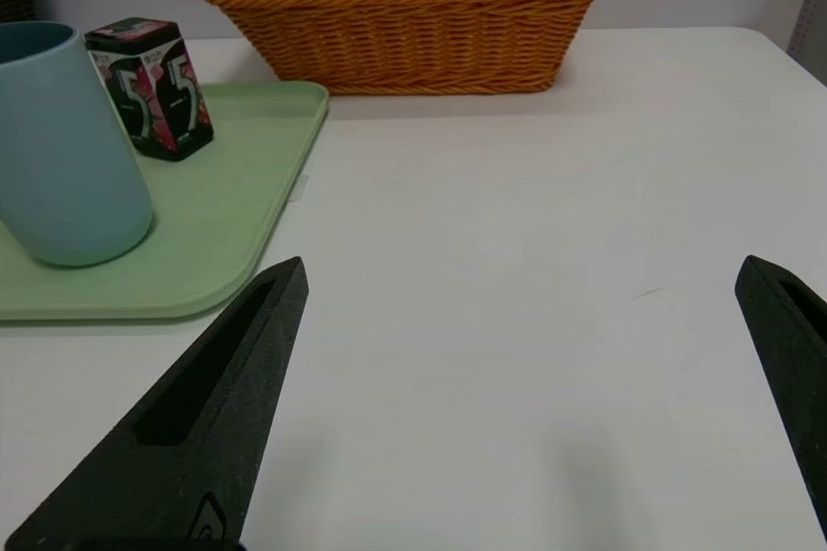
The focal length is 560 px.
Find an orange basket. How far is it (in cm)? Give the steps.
Position in the image: (406, 36)
Opposite edges: (248, 40), (573, 40)
Size in the image = 573 - 248 = 325 px
True size ≈ 24.6 cm
Distance from the camera = focal length * true size / size in the image = 560 * 24.6 / 325 = 42.4 cm
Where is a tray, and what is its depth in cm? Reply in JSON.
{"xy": [209, 235], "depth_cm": 31.5}
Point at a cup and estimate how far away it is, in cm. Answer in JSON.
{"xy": [34, 148], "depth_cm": 24.6}
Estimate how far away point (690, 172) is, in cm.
35.8
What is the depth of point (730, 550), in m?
0.18
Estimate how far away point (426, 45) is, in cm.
41.8
